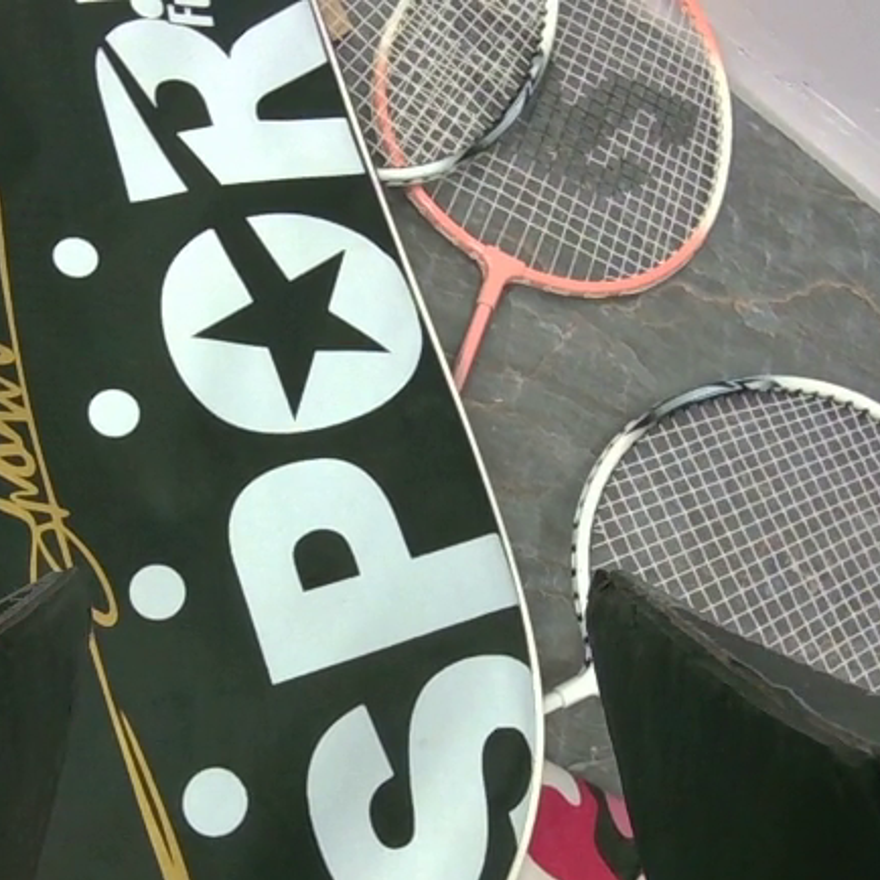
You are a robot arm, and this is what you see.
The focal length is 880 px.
**Give the horizontal offset in the image from the fingertips to the black cover seen at (181, 406).**
Left by 2.3in

**How far away along the pointing direction is the black cover seen at (181, 406) from the gripper fingertips?**
5.7in

